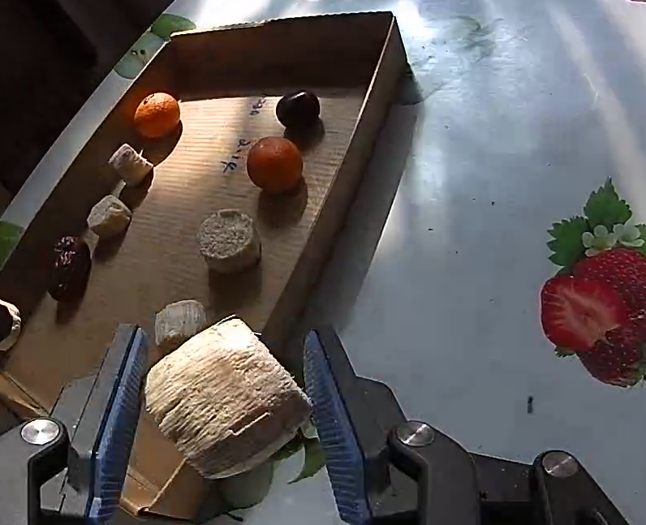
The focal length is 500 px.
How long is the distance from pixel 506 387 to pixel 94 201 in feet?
0.995

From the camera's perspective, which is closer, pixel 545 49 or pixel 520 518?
pixel 520 518

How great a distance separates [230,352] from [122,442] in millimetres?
34

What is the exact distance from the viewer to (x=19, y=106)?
1310mm

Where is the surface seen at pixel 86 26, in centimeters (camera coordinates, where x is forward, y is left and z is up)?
(163.4, 90.6, 92.8)

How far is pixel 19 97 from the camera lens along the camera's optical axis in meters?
1.346

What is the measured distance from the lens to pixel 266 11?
1.349 ft

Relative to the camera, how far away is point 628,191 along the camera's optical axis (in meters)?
0.208

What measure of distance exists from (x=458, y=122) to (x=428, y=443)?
0.722 feet

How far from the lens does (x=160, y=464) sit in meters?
0.218

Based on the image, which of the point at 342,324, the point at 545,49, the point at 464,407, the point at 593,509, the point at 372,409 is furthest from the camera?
the point at 545,49

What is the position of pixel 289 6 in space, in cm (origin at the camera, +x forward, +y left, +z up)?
(40.3, 2.3, 22.8)

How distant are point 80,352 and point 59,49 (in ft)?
6.409

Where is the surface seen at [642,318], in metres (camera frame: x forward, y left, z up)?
(0.180, -0.137, -0.027)

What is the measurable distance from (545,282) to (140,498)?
0.640ft

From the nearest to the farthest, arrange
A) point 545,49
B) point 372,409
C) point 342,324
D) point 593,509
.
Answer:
point 593,509 → point 372,409 → point 342,324 → point 545,49

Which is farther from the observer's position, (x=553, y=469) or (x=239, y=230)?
(x=239, y=230)

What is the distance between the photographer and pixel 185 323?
0.761 feet

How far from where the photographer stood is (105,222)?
30.3 centimetres

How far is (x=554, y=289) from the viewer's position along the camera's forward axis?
20.2 cm

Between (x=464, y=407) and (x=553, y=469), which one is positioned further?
(x=464, y=407)

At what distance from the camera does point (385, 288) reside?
23.3cm

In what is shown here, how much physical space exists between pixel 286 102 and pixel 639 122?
0.210 m
